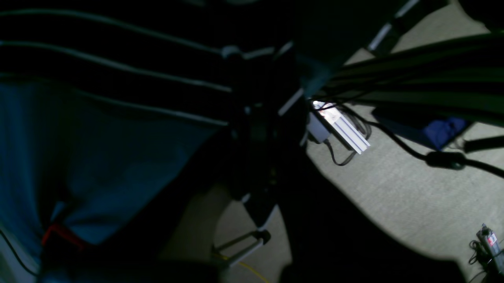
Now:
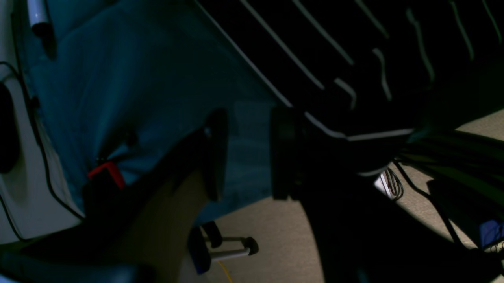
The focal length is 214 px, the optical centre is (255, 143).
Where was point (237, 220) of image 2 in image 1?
[240, 218]
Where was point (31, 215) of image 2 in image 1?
out of view
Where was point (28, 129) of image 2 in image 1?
out of view
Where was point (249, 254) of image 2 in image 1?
[264, 243]
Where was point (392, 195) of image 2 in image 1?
[363, 135]
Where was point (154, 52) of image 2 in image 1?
[43, 101]
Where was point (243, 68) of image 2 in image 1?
[136, 81]
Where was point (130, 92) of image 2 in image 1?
[40, 149]
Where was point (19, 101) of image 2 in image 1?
out of view
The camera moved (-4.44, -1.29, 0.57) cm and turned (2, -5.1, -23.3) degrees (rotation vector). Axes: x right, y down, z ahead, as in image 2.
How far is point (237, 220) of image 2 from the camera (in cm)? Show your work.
Match in image 1: (240, 218)
Lens distortion: small
Without the rotation = (240, 218) rotated by (-2, 5.1, 23.3) degrees = (228, 217)
Parallax in x = 228 − 237 = -9 px, too small to triangulate
Estimated depth ≈ 107.9 cm
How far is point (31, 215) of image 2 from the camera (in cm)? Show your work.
Match in image 1: out of view, so can't triangulate
Estimated depth ≈ 24.6 cm
